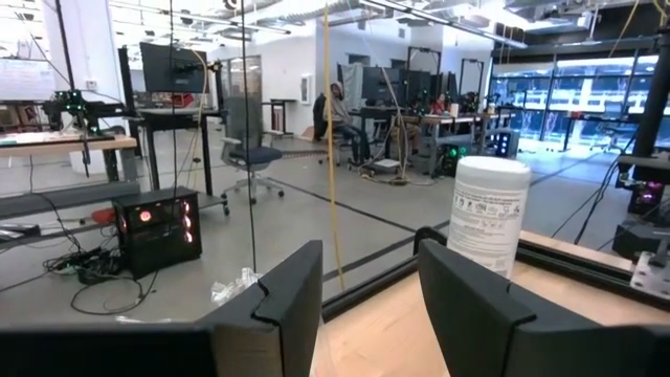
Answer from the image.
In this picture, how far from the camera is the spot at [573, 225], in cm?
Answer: 291.0 cm.
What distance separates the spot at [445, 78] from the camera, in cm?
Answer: 495.8 cm.
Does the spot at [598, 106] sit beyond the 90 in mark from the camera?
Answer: Yes.
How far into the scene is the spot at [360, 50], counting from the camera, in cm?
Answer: 561.9 cm.
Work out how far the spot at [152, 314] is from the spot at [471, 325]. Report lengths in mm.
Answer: 2067 mm.
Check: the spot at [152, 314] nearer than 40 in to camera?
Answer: No.
